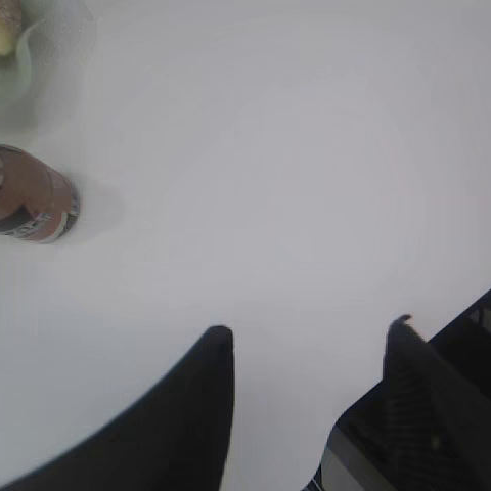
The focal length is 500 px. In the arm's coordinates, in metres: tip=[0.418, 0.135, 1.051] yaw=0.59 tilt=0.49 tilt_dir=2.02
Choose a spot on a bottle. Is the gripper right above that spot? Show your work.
Bottle: pixel (24, 199)
Spot straight below the gripper: (277, 308)
Gap right in the picture ≈ -0.165 m
Gap up in the picture ≈ 0.072 m
Picture right, in the arm's axes = (cos(yaw), sin(yaw)) = (cos(0.59), sin(0.59)) = (0.831, 0.556)
Picture up, in the arm's axes = (-sin(yaw), cos(yaw)) = (-0.556, 0.831)
Move = gap right × picture right + gap up × picture up = -0.165 × (0.831, 0.556) + 0.072 × (-0.556, 0.831) = (-0.177, -0.032) m
Target = tip + move = (0.418, 0.135) + (-0.177, -0.032) = (0.241, 0.103) m
Distance to move = √((-0.177)² + (-0.032)²) = 0.180 m
Lined up (within 0.02 m)? 0.180 ≥ 0.02, so no
